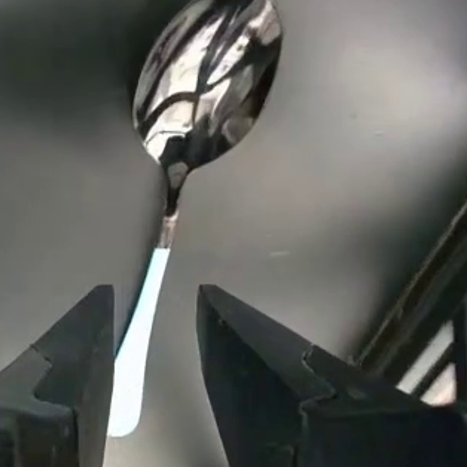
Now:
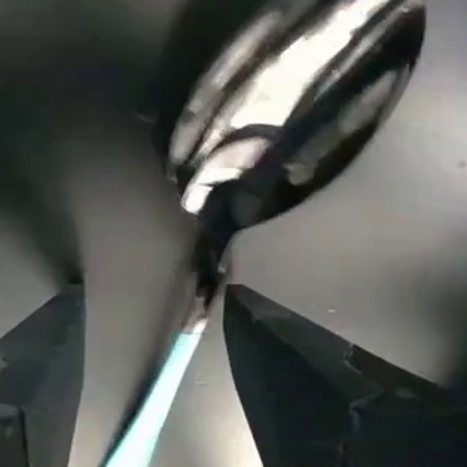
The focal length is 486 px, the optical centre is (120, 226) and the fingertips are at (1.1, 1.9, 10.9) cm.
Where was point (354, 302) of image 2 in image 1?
[287, 235]
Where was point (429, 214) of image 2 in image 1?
[333, 161]
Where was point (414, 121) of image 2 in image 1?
[308, 80]
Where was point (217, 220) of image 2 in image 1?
[175, 160]
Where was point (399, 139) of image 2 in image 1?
[298, 96]
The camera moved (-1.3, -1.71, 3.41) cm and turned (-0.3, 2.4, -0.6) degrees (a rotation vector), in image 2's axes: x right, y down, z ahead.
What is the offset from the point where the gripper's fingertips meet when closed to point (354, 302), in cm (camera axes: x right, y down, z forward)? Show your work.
Match in image 1: (287, 235)
Lens distortion: small
Corrected for the turn = (287, 235) rotated by (0.3, -2.4, 0.6) degrees = (264, 234)
Shift in x = 264 - 354 = -90 px
Pixels from centre = 264 - 120 = 144 px
Depth = (focal length × move right - pixels from centre × move ahead) / shift = (486 × (-1.3) - 144 × 3.41) / (-90) = (-631.8 - 491.04) / (-90) = -1122.84 / (-90) = 12.5 cm
Right of the camera = (x - centre x) × depth / focal length = (354 - 120) × 12.5 / 486 = 6.0 cm
Down from the camera = (y - centre y) × depth / focal length = (302 - 226) × 12.5 / 486 = 2.0 cm
Offset = (right, down, depth) - fingertips = (6.0, 2.0, 12.5) - (1.1, 1.9, 10.9) = (4.9, 0.1, 1.6) cm
Between the fingers? maybe
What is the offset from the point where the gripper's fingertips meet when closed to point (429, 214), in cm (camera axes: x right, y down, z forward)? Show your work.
Match in image 1: (333, 161)
Lens distortion: small
Corrected for the turn = (333, 161) rotated by (0.3, -2.4, 0.6) degrees = (310, 162)
Shift in x = 310 - 429 = -119 px
Pixels from centre = 310 - 120 = 190 px
Depth = (focal length × move right - pixels from centre × move ahead) / shift = (486 × (-1.3) - 190 × 3.41) / (-119) = (-631.8 - 647.9) / (-119) = -1279.7 / (-119) = 10.8 cm
Right of the camera = (x - centre x) × depth / focal length = (429 - 120) × 10.8 / 486 = 6.9 cm
Down from the camera = (y - centre y) × depth / focal length = (214 - 226) × 10.8 / 486 = -0.3 cm
Offset = (right, down, depth) - fingertips = (6.9, -0.3, 10.8) - (1.1, 1.9, 10.9) = (5.8, -2.2, -0.1) cm
Between the fingers? no
